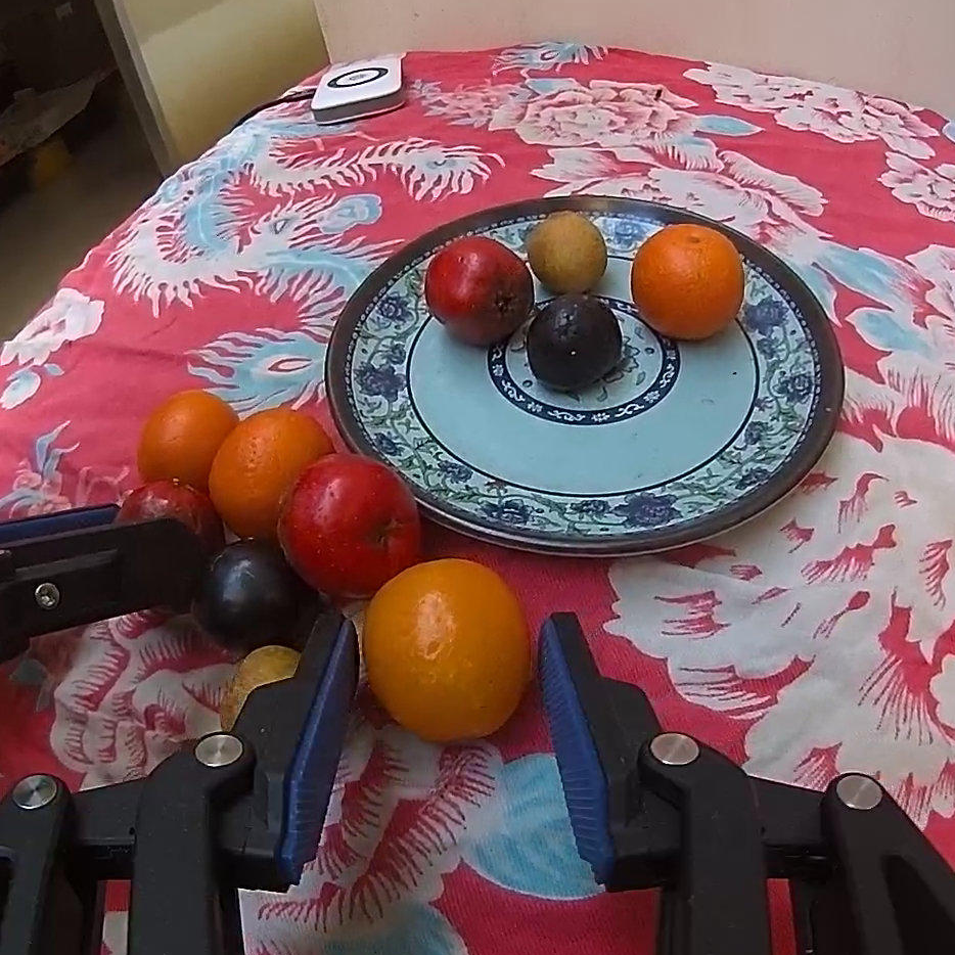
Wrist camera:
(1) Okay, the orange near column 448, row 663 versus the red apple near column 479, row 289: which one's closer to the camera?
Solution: orange
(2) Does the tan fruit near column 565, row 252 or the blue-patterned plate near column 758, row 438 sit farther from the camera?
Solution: tan fruit
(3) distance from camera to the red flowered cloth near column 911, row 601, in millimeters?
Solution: 119
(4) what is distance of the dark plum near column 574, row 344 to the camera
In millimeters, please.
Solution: 162
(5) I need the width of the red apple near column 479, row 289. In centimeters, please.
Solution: 3.3
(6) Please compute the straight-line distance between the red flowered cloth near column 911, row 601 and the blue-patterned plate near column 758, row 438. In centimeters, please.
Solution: 5.9
